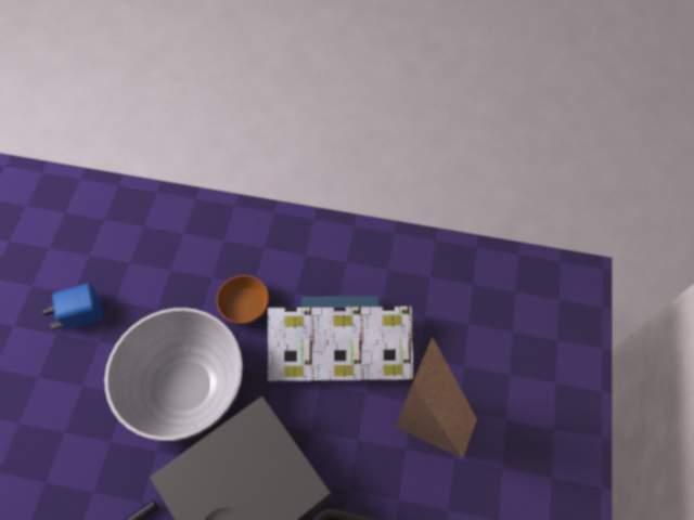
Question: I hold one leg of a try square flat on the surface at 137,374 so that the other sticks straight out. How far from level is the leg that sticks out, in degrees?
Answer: ~38°

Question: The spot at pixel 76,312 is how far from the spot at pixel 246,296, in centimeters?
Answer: ~19.2cm

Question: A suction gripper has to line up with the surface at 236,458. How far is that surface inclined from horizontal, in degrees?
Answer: ~0°

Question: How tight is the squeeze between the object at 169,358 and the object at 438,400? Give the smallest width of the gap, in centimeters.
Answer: ~16.9cm

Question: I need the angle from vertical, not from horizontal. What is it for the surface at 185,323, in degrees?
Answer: ~21°

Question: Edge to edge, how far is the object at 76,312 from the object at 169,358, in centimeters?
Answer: ~6.6cm

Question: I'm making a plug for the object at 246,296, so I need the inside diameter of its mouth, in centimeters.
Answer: ~5.8cm

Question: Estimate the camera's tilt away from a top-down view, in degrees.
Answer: ~26°

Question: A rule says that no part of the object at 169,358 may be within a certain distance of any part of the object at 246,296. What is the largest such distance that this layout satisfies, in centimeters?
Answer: ~2.3cm

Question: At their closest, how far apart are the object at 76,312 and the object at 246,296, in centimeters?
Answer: ~13.7cm

